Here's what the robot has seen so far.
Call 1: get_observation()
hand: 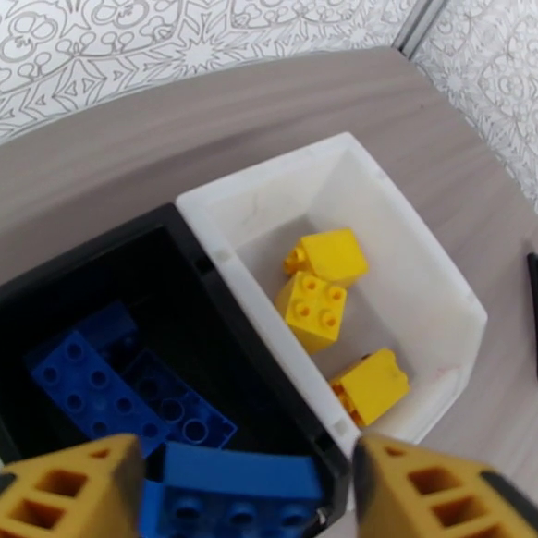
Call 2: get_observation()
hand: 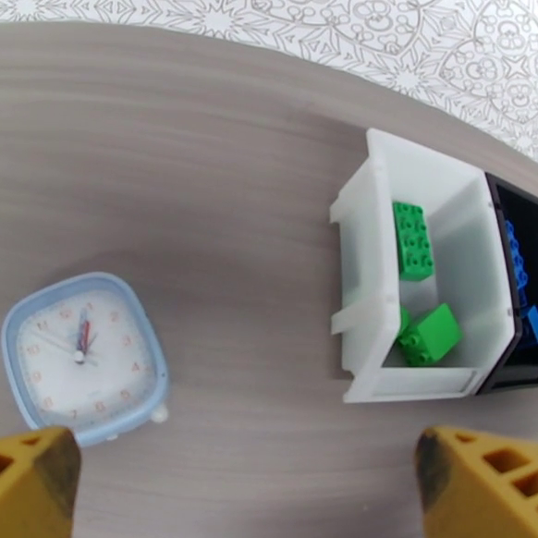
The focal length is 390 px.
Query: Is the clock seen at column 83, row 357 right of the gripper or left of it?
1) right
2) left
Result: 2
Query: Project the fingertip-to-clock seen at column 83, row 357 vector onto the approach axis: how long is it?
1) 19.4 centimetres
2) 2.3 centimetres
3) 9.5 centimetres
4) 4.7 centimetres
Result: 3
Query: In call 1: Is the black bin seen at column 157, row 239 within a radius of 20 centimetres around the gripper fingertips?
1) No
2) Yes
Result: 2
